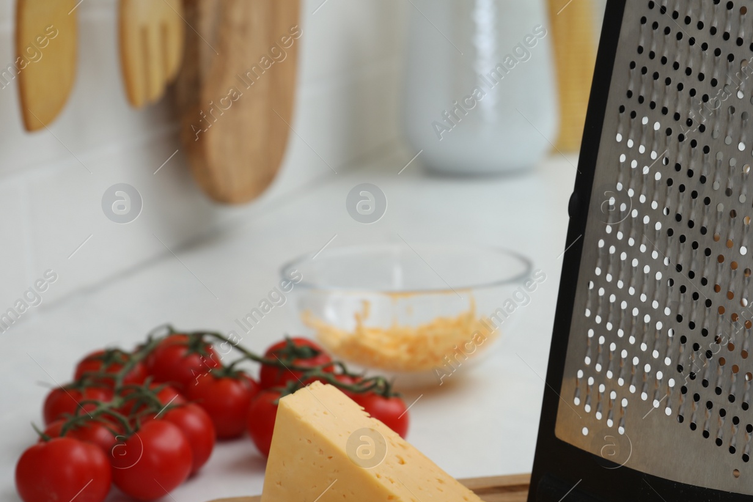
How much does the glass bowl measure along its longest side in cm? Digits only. 12.8
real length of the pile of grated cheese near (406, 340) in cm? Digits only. 9.5
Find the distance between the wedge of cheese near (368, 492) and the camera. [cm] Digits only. 62.9
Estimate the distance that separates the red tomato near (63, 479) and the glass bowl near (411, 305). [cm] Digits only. 24.5
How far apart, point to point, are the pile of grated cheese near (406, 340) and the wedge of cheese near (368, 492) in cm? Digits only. 21.3
